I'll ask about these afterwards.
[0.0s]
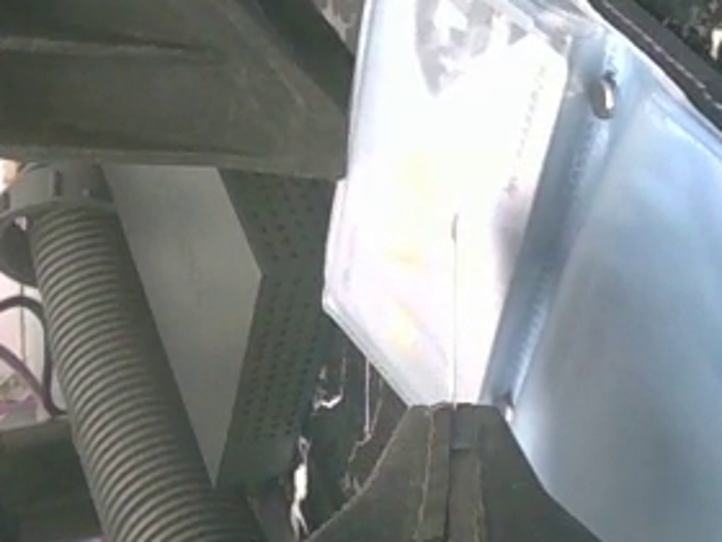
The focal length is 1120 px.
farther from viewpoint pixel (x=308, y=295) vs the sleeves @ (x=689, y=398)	Pixel (x=308, y=295).
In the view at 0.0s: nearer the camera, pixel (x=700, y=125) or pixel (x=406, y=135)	Pixel (x=700, y=125).
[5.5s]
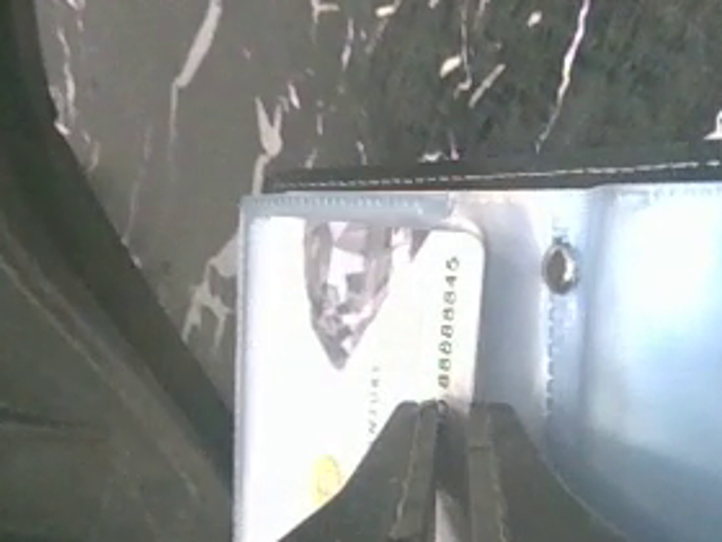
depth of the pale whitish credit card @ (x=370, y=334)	16.5 centimeters.
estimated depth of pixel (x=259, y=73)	22.9 centimeters.
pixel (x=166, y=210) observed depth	26.1 centimeters.
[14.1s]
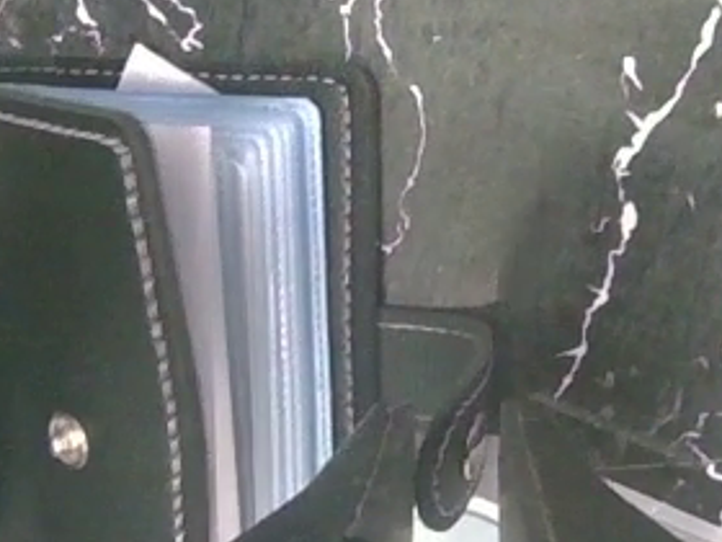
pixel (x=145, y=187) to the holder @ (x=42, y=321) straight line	3.3 centimeters.
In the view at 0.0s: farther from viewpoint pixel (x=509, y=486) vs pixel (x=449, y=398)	Pixel (x=449, y=398).
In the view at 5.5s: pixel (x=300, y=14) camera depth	21.6 centimeters.
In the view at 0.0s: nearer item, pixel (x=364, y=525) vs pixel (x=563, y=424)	Pixel (x=364, y=525).
